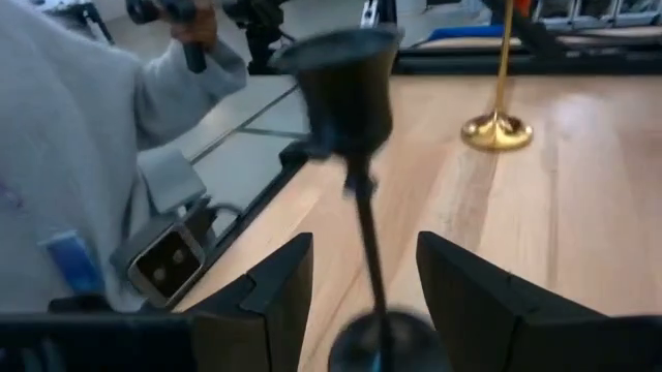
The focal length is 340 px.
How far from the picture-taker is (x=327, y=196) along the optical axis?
31.3 cm

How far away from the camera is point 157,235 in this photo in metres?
0.231

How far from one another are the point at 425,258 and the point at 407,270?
5.52 inches

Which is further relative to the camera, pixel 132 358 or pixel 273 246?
pixel 273 246

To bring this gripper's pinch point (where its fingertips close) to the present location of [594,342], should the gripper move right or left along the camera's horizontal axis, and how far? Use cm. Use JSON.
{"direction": "right", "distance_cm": 2.3}

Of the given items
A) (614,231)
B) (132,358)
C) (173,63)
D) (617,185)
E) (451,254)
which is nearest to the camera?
(132,358)

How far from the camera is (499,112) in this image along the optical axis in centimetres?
33.6

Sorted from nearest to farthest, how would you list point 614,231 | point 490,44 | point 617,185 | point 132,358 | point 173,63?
1. point 132,358
2. point 614,231
3. point 617,185
4. point 490,44
5. point 173,63

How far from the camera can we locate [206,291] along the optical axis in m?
0.249

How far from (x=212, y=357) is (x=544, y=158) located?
1.083ft

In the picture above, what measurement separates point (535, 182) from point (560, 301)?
0.812ft

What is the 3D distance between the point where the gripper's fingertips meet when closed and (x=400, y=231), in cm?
15.8

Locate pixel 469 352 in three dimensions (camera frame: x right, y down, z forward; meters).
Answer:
(0.031, 0.037, 0.074)

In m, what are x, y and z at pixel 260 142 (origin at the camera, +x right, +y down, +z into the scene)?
(-0.459, -0.297, 2.178)

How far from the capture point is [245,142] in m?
2.219

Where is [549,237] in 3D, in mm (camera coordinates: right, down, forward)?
(150, 34, 229)

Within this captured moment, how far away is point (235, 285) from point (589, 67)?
49.9 centimetres

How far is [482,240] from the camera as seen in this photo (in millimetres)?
238

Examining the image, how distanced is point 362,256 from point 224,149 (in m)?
2.088

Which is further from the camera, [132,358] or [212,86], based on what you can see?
[212,86]

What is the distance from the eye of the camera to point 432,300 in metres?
0.092

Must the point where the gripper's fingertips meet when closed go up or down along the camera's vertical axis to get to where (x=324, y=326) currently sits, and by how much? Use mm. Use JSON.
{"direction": "down", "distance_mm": 68}

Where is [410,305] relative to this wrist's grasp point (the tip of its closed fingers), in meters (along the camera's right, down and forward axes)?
(0.039, 0.055, 0.100)

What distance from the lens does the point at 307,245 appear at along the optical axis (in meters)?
0.093

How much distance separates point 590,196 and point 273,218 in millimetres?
253

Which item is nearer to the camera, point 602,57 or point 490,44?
point 602,57

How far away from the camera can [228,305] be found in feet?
0.199
